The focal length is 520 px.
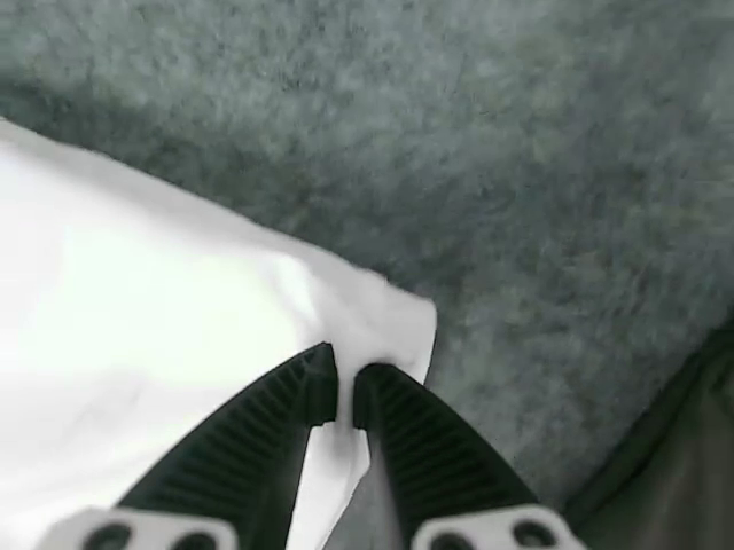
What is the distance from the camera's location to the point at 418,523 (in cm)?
7.9

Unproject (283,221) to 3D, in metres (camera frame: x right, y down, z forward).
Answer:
(-0.033, -0.019, 0.179)

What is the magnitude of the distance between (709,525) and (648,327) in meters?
0.08

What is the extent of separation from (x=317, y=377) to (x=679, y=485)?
15.5 centimetres

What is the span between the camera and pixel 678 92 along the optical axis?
17.8 centimetres

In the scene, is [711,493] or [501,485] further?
[711,493]

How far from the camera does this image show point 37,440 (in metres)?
0.16

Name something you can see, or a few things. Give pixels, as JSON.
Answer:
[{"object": "flat white cloth shirt", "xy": [138, 309]}]

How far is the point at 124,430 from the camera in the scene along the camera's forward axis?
16.3 centimetres

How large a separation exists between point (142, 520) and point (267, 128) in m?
0.13

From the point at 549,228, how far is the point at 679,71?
0.222ft

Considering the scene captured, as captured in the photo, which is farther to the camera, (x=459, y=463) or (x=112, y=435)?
(x=112, y=435)

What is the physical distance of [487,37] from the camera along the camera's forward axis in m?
0.17

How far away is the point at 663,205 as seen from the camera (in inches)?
7.28

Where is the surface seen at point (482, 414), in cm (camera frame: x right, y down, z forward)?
(4.0, 5.3, 19.7)

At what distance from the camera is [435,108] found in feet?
0.57

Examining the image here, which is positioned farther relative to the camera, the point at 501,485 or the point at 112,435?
the point at 112,435

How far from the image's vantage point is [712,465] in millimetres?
191
